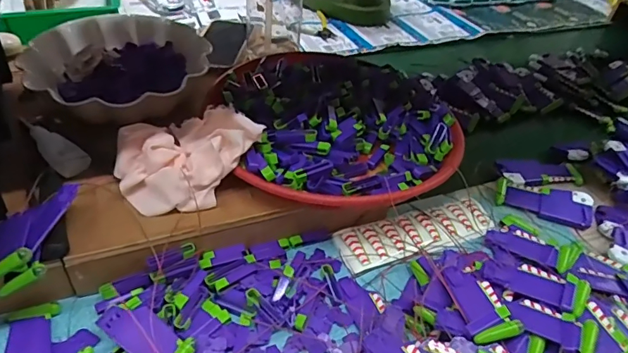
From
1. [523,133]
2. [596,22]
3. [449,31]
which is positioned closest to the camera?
[523,133]

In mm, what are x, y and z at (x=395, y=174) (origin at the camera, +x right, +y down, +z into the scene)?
(92, -3, 517)

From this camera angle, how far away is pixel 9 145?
488mm

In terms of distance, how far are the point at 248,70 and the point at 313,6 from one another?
527 millimetres

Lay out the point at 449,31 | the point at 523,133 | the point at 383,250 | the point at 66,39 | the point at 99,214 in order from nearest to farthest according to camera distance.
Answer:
the point at 99,214
the point at 383,250
the point at 66,39
the point at 523,133
the point at 449,31

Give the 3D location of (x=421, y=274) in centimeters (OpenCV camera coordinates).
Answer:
(11.5, 10.5, 48.8)

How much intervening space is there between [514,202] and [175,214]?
43.2 cm

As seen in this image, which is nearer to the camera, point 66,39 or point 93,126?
point 93,126

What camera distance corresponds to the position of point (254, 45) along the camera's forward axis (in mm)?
710

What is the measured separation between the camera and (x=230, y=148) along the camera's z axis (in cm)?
46.7

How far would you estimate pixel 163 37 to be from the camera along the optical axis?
2.168 ft

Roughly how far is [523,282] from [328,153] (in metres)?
0.240

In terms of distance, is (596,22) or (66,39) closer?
(66,39)

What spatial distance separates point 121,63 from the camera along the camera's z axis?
59.9 centimetres

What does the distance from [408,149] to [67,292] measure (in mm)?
399

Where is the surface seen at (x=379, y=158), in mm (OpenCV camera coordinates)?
(78, -22, 544)

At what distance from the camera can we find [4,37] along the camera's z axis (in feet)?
2.123

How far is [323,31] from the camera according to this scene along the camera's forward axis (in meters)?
0.964

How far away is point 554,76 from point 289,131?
1.960ft

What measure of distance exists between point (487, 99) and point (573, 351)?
49.1cm

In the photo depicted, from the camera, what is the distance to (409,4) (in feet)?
3.755

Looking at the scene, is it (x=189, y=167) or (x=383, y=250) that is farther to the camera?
(x=383, y=250)

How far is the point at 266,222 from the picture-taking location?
1.604 feet
